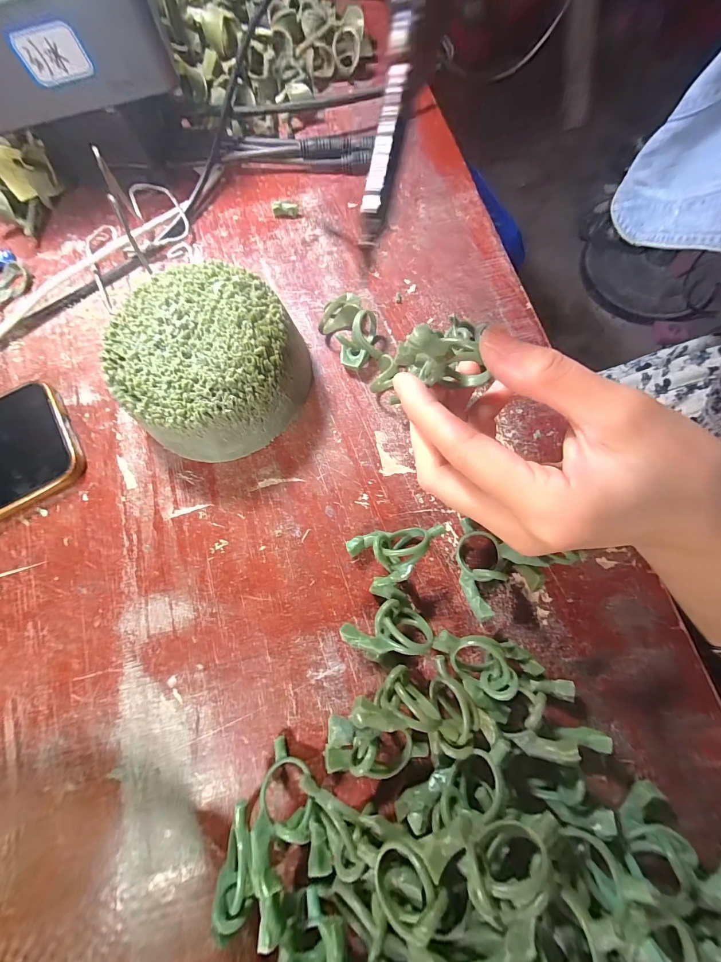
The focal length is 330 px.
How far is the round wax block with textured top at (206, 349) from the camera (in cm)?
19.1
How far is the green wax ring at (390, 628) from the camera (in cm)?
16.3
